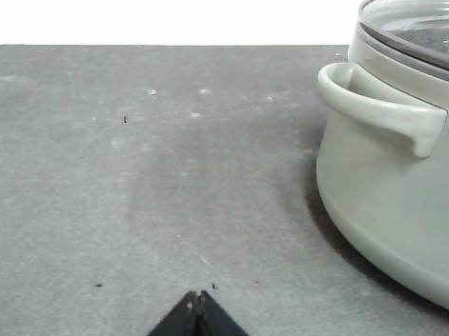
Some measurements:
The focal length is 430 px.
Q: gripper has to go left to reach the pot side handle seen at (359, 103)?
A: No
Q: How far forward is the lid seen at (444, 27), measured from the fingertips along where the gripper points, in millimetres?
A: 243
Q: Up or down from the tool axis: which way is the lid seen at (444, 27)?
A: up
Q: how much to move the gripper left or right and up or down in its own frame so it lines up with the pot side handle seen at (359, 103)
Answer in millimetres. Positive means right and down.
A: 77, -51
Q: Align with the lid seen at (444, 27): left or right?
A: right
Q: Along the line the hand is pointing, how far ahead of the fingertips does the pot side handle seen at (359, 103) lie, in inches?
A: 4
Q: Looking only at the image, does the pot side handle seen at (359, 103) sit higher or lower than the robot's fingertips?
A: Higher
